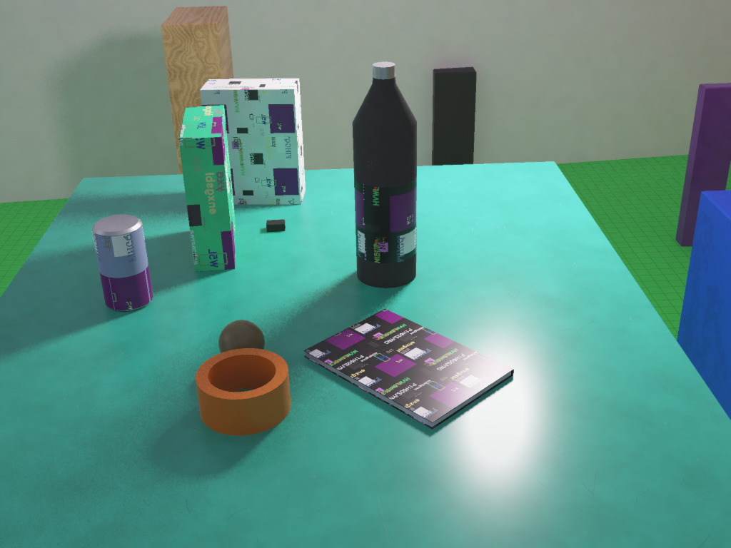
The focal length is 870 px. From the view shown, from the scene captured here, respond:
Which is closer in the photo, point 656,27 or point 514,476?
point 514,476

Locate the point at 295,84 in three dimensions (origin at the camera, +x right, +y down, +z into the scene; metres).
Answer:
(-0.118, -0.319, 1.470)

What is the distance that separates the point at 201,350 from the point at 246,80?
57.5cm

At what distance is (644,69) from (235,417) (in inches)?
139.61

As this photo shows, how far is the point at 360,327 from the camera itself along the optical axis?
1.140 m

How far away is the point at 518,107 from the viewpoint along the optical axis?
4.006 m

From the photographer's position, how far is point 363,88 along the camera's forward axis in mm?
3867

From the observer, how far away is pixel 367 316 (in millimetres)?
1184

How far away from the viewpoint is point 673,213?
3.602 meters

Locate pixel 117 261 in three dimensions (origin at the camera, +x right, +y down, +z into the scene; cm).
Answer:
(-33.2, -1.7, 117.0)

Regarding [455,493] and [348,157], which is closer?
[455,493]

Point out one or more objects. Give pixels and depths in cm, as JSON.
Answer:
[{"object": "block", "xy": [275, 225], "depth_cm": 143.5}]

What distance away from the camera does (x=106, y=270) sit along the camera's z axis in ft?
3.871

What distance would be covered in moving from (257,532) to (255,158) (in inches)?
32.18

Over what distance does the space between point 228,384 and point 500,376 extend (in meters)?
0.319

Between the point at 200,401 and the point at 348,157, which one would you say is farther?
the point at 348,157

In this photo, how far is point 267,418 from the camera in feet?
3.146

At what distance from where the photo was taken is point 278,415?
3.181 feet
